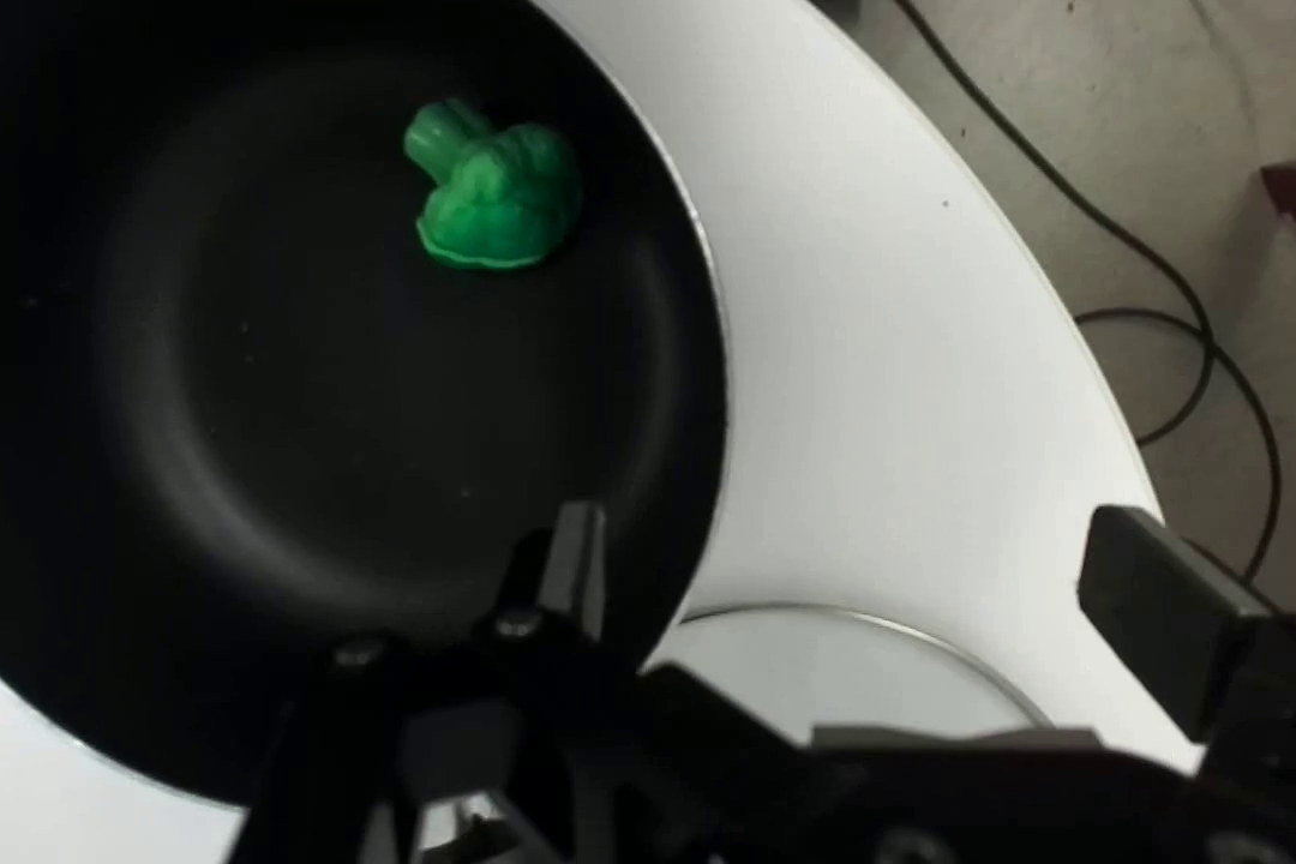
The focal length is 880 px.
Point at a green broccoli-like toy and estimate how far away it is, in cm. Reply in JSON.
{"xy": [499, 205], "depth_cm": 27.3}
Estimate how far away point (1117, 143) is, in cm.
100.7
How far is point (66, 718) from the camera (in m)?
0.256
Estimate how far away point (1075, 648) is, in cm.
33.1
